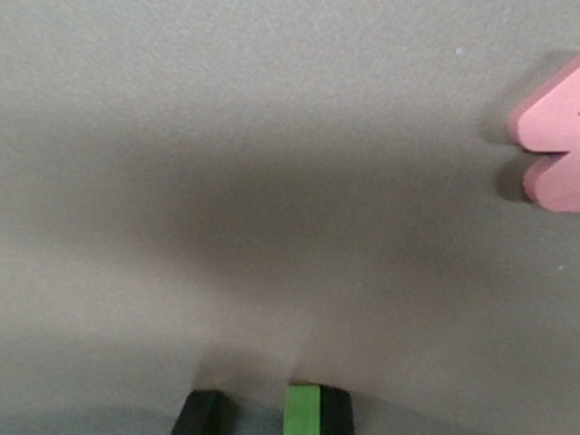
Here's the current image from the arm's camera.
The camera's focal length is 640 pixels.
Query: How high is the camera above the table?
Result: It's 13.9 cm up.
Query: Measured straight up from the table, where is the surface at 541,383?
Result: It's 0.0 cm up.
